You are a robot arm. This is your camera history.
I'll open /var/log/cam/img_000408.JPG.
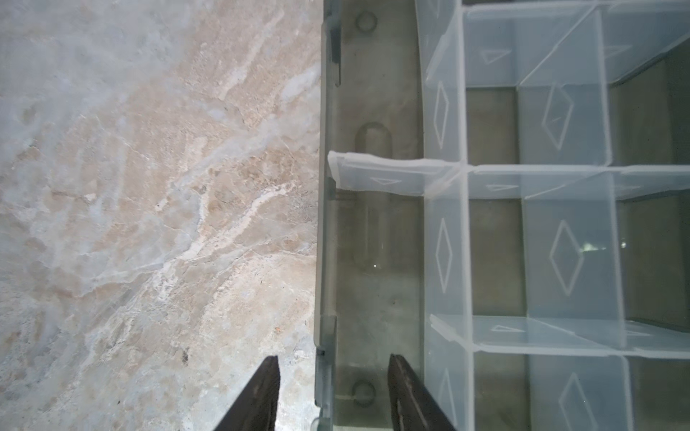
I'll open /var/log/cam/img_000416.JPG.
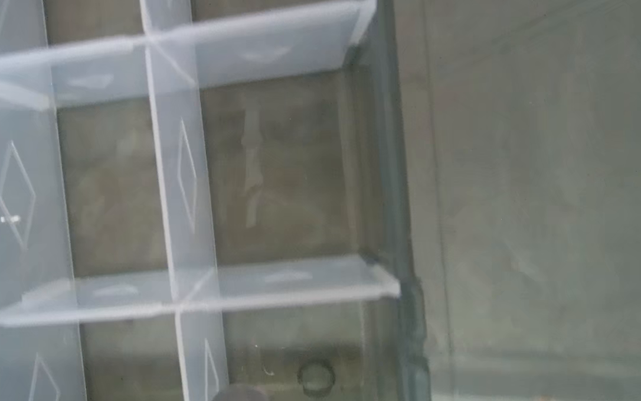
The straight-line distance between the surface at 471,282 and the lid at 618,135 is 3.0 inches.
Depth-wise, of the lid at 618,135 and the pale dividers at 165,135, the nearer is the pale dividers.
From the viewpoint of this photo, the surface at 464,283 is 6.9 inches away.
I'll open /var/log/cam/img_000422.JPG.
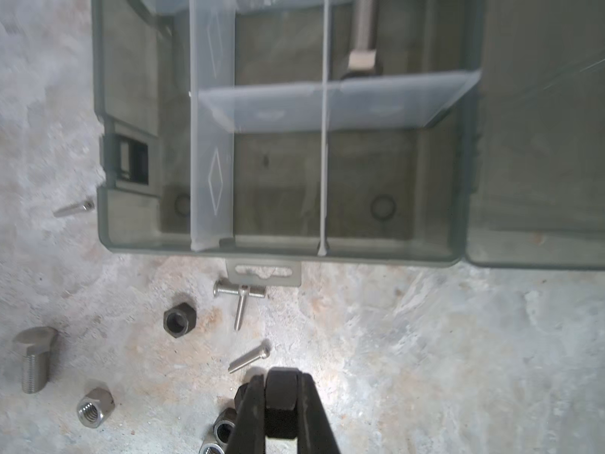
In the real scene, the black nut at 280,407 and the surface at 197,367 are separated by 6.0 inches, point to point.
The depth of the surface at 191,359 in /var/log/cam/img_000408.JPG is 6.5 inches.
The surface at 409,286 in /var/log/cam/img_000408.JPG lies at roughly 6.4 inches from the camera.
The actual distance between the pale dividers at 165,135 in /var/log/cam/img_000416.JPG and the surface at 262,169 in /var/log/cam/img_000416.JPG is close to 2.1 inches.
